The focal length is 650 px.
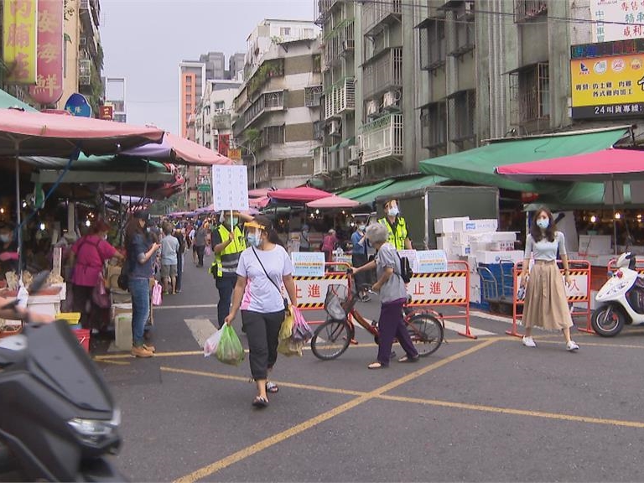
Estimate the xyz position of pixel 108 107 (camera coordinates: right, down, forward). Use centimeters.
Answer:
(-1050, -658, 3196)

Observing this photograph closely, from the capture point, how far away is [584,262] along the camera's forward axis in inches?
438

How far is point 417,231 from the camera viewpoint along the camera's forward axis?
15429mm

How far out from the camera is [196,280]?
65.9ft

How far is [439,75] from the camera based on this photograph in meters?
26.8

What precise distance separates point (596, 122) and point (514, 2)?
5.33 meters

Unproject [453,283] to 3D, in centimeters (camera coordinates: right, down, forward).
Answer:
(200, 65, 994)

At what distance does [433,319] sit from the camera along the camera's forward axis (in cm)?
823

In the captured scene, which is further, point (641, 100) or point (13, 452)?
point (641, 100)

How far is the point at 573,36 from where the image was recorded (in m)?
18.0

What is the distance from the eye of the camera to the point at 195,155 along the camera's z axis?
858 cm

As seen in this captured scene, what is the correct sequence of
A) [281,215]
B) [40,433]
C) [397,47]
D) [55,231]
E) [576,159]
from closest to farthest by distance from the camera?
[40,433], [576,159], [55,231], [397,47], [281,215]

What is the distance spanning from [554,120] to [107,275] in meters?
14.1

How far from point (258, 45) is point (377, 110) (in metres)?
38.0

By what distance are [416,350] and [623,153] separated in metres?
7.02

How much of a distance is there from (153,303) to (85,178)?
9.78 ft

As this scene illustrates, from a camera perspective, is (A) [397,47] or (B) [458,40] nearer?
(B) [458,40]

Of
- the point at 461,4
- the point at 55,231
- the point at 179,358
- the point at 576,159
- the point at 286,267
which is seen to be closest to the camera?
the point at 286,267

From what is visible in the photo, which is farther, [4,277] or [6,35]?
[6,35]

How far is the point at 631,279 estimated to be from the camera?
9.59 meters

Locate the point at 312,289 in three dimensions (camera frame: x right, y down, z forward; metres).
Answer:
(-0.14, 0.69, 9.35)

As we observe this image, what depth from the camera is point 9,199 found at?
1446cm

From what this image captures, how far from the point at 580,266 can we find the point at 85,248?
9.10 meters
